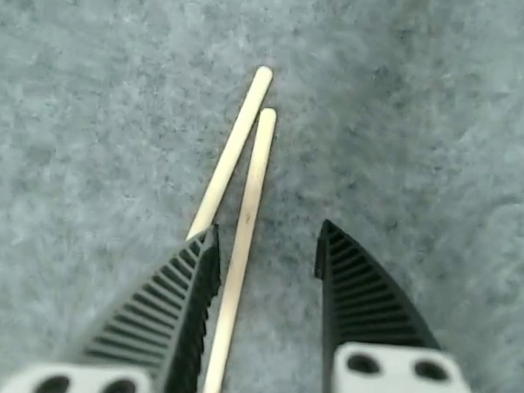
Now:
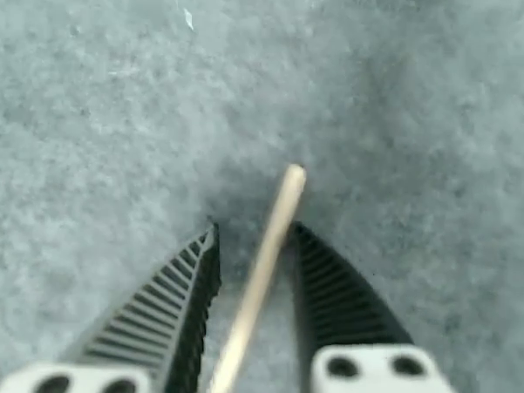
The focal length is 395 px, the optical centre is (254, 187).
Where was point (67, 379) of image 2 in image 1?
on the gripper
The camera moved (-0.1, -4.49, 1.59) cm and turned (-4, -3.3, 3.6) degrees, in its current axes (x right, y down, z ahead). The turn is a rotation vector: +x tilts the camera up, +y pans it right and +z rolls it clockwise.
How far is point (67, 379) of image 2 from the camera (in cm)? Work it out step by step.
In image 1: it moves with the camera, so can't triangulate
Depth by eye ≈ 7.0 cm
